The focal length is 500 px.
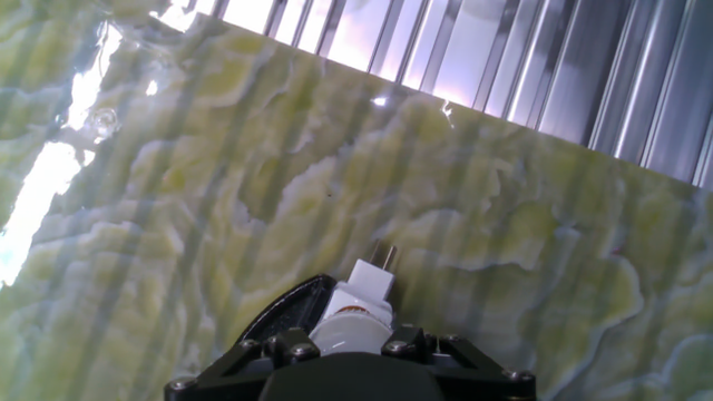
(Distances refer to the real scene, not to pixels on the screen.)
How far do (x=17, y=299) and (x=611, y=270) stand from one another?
0.408m

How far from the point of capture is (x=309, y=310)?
325 millimetres

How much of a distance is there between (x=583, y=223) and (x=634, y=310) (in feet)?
0.224

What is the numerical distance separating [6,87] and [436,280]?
33.2 centimetres

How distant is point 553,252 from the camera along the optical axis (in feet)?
1.151

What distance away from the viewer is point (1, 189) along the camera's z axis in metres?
0.350

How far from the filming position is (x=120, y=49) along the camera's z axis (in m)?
0.359

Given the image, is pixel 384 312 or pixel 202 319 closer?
pixel 384 312

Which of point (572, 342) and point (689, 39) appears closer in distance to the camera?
point (572, 342)

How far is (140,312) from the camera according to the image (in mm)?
344

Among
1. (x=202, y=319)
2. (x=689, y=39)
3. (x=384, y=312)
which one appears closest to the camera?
(x=384, y=312)

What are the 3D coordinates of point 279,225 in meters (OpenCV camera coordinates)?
(-0.056, 0.021, 0.351)

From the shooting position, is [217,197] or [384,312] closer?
[384,312]

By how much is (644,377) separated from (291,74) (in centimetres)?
32.2

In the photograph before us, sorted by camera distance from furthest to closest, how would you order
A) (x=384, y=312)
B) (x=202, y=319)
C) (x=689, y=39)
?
(x=689, y=39) → (x=202, y=319) → (x=384, y=312)

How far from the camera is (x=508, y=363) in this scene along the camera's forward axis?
344 millimetres

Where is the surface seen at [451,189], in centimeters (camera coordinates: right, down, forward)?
(6.5, -0.4, 35.4)

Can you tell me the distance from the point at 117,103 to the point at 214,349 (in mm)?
185

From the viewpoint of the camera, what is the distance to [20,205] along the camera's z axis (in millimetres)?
350

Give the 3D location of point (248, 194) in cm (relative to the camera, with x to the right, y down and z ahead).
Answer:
(-7.8, -0.1, 35.2)

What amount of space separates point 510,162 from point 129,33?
0.937 ft

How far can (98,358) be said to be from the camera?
342 millimetres

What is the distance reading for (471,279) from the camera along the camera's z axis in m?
0.349
